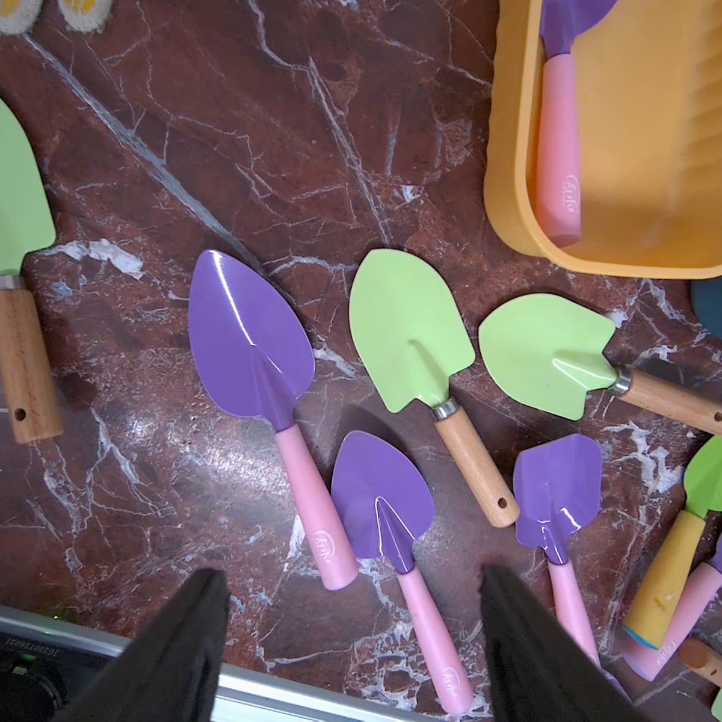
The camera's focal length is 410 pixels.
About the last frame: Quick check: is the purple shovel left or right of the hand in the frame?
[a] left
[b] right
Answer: [a]
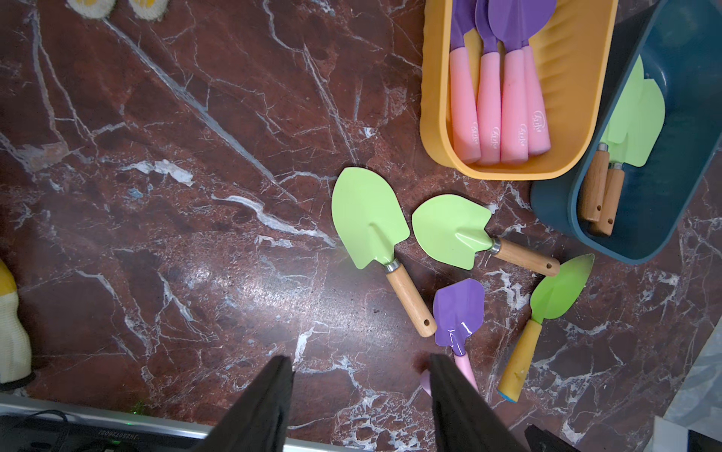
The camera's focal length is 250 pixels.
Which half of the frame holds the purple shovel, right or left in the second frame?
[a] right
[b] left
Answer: [a]
